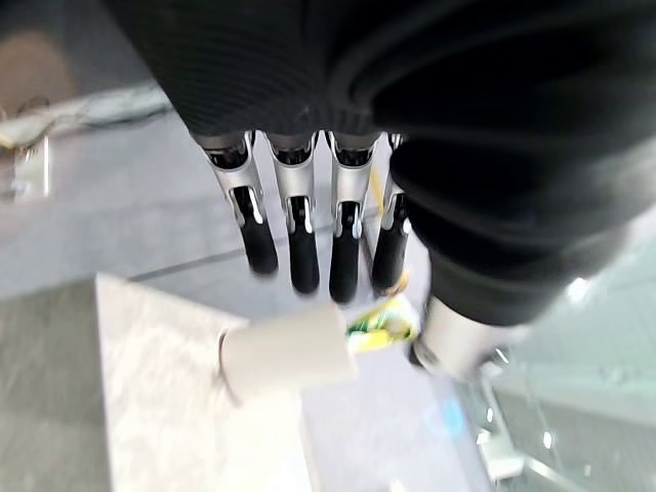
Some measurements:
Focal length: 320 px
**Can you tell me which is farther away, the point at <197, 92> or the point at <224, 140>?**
The point at <224, 140>.

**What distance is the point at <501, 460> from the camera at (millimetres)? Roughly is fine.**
About 599 mm.

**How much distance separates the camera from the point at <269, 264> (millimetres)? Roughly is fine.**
About 159 mm.

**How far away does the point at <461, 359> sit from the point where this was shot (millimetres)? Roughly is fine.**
About 183 mm.

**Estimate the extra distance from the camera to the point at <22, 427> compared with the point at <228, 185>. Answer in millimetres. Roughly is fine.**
About 42 mm.

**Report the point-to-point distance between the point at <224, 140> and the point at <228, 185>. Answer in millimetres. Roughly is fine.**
About 25 mm.

